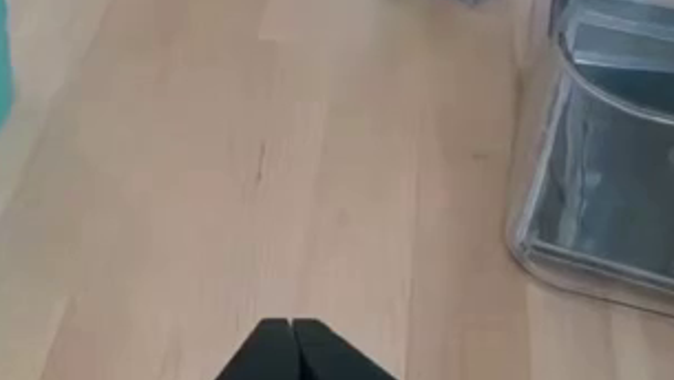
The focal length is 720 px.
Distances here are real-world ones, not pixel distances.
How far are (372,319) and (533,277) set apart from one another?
74 millimetres

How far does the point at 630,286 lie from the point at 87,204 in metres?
0.236

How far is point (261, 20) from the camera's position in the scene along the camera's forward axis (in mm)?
423

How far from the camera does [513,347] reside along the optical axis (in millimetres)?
294

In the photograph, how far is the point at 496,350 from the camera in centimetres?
29.2

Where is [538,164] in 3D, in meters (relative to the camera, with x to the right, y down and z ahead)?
(0.086, -0.010, 0.336)

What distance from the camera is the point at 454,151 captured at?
0.365 m

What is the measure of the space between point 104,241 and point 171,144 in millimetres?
66

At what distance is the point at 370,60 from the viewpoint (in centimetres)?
40.7

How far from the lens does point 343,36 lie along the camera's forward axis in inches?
16.50

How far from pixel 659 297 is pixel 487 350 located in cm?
7.4

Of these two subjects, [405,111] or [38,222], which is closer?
[38,222]

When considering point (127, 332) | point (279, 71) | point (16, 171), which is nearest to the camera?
point (127, 332)

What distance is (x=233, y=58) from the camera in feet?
1.311

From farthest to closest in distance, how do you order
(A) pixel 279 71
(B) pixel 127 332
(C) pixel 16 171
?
(A) pixel 279 71
(C) pixel 16 171
(B) pixel 127 332

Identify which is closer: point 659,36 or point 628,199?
point 628,199

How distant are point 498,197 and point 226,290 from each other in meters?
0.134

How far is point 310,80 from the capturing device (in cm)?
39.2

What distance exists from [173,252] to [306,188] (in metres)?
0.071

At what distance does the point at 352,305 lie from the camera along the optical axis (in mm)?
299

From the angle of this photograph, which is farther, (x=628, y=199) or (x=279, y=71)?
(x=279, y=71)

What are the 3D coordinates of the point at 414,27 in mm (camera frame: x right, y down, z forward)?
(42, -92, 430)

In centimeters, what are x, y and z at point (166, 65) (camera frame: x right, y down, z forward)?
(-9.4, -6.9, 39.1)
